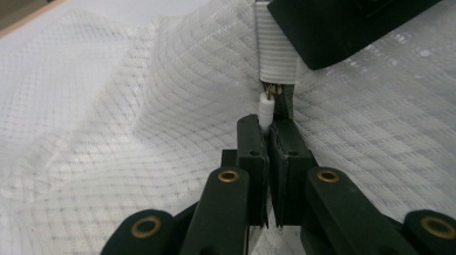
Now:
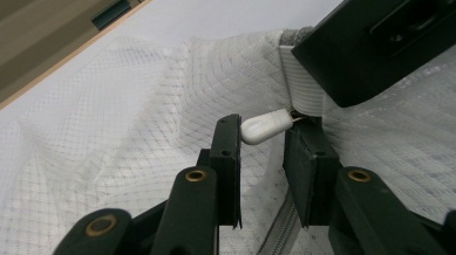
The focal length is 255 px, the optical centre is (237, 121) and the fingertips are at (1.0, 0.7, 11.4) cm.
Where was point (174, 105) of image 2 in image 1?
[138, 87]
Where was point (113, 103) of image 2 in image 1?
[67, 83]
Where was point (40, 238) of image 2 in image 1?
out of view
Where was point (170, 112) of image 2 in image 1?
[134, 95]
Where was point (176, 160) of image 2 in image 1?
[140, 146]
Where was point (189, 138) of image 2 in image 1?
[147, 121]
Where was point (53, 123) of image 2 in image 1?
out of view
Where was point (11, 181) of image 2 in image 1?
out of view
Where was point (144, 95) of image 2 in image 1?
[105, 75]
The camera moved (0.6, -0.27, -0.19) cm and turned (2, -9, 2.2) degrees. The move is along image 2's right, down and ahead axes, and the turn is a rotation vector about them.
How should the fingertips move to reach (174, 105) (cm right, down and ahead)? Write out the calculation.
Match in image 1: (138, 87)
Lens distortion: small
With the camera's turn undone = (138, 87) rotated by (-2, 9, -2.2) degrees = (181, 100)
Shift in x = 181 - 174 = 7 px, too small to triangulate
Depth ≈ 18.5 cm
Right of the camera = (x - centre x) * depth / focal length = (174 - 237) * 18.5 / 255 = -4.6 cm
Down from the camera = (y - centre y) * depth / focal length = (105 - 121) * 18.5 / 255 = -1.2 cm
Offset = (right, down, depth) - fingertips = (-4.6, -1.2, 18.5) - (1.0, 0.7, 11.4) = (-5.6, -1.9, 7.1) cm
Would closing now pinch that exact spot? no
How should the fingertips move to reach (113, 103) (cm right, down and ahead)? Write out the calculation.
Match in image 1: (67, 83)
Lens distortion: small
With the camera's turn undone = (67, 83) rotated by (-2, 9, -2.2) degrees = (119, 100)
Shift in x = 119 - 113 = 6 px, too small to triangulate
Depth ≈ 22.4 cm
Right of the camera = (x - centre x) * depth / focal length = (113 - 237) * 22.4 / 255 = -10.9 cm
Down from the camera = (y - centre y) * depth / focal length = (103 - 121) * 22.4 / 255 = -1.6 cm
Offset = (right, down, depth) - fingertips = (-10.9, -1.6, 22.4) - (1.0, 0.7, 11.4) = (-11.9, -2.3, 11.0) cm
Would closing now pinch that exact spot? no
